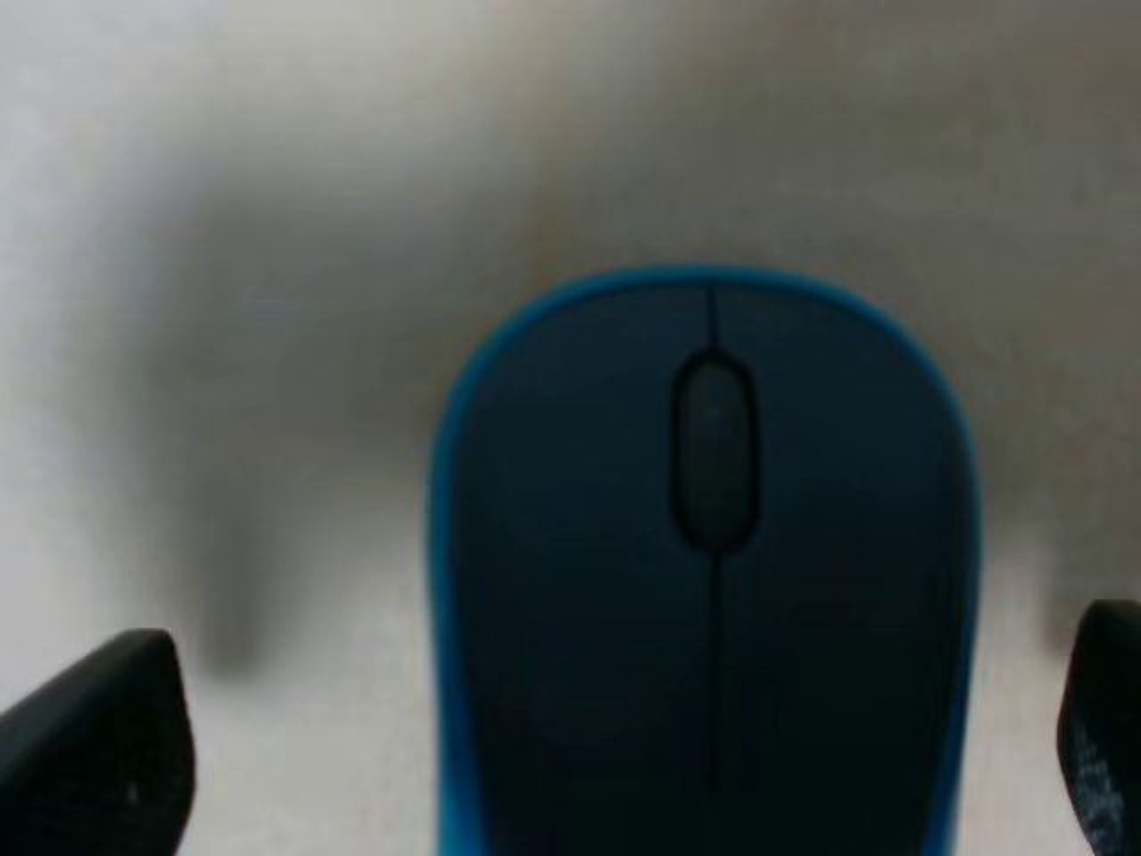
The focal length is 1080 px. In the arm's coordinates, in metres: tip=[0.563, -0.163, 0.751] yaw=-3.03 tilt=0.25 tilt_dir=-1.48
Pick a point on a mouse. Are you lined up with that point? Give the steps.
Mouse: at (703, 503)
Spot straight below the gripper: (610, 697)
Error right in the picture ≈ 0.009 m
Error up in the picture ≈ 0.024 m
Picture right, in the arm's axes = (cos(yaw), sin(yaw)) = (cos(-3.03), sin(-3.03)) = (-0.994, -0.111)
Picture up, in the arm's axes = (-sin(yaw), cos(yaw)) = (0.111, -0.994)
Move = error right × picture right + error up × picture up = 0.009 × (-0.994, -0.111) + 0.024 × (0.111, -0.994) = (-0.006, -0.025) m
Target = tip + move = (0.563, -0.163) + (-0.006, -0.025) = (0.557, -0.188) m
Distance to move = √((-0.006)² + (-0.025)²) = 0.026 m
Lined up (within 0.02 m)? 0.026 ≥ 0.02, so no
